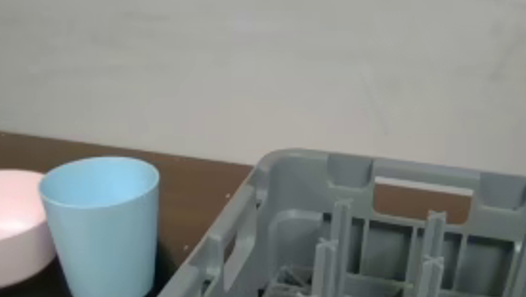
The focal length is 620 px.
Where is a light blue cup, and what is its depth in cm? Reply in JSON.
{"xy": [102, 188], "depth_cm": 43.6}
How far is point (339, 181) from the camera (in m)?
0.419
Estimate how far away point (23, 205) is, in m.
0.493
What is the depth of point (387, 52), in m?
0.569
